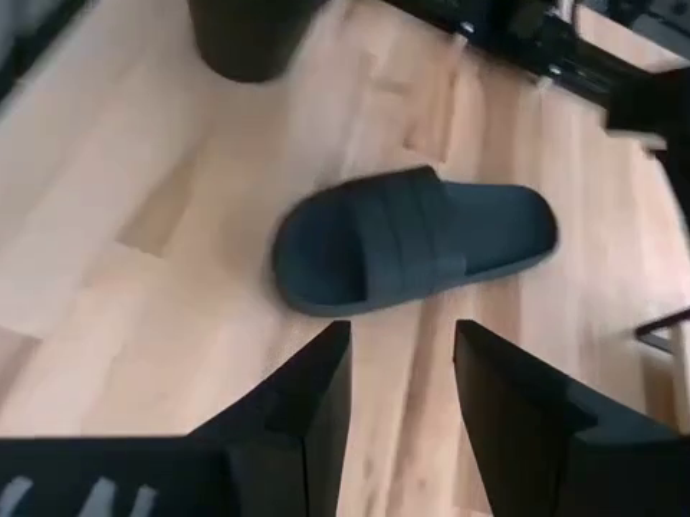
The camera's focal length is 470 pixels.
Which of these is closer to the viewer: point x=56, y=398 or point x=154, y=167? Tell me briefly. Point x=56, y=398 is the nearer one.
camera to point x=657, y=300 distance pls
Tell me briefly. It's roughly 42.7 cm from the lens.
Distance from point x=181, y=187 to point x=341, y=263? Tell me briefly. About 12.6 cm apart.
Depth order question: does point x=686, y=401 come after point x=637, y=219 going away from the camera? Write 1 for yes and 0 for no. 0
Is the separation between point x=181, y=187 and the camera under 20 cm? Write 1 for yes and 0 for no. 0
